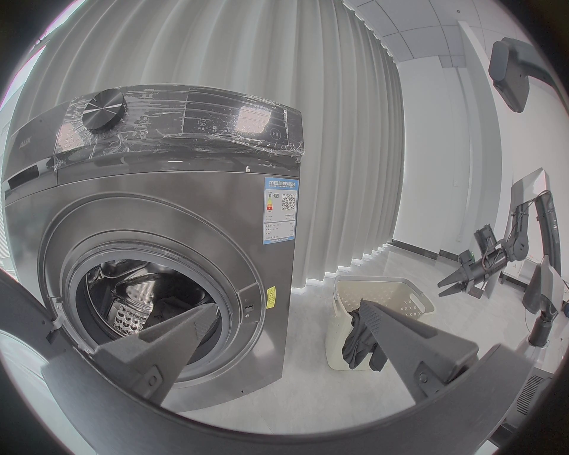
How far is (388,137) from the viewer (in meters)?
1.300

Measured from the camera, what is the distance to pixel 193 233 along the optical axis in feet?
0.647

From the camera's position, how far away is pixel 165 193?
0.162 meters

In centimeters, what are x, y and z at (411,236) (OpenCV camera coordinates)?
(184.2, 13.3, 183.8)

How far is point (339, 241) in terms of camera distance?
1.171 m

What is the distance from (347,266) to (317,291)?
1.586ft

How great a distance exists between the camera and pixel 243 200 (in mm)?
220

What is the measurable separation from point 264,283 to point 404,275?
1.584 metres

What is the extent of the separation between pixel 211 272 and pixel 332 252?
1.101 metres

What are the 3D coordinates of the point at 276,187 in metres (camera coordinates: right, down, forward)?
(-0.013, -0.064, 0.243)

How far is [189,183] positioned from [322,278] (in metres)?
1.143

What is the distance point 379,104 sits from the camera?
1.068 meters

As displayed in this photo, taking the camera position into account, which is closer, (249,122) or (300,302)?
(249,122)

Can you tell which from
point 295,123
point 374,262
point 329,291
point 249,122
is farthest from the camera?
point 374,262

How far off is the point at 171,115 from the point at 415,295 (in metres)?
0.899

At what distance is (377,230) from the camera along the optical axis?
1605mm

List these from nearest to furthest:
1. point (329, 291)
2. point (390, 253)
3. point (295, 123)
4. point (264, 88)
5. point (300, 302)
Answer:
point (295, 123) < point (264, 88) < point (300, 302) < point (329, 291) < point (390, 253)

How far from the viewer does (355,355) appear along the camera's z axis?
1.138ft

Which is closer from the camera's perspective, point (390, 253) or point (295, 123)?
point (295, 123)

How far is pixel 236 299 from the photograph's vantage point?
0.873 feet

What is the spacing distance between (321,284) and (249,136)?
1.148m

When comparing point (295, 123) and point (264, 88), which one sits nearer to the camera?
point (295, 123)

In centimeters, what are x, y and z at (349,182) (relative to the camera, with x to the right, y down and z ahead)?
(47.5, -33.5, 105.4)
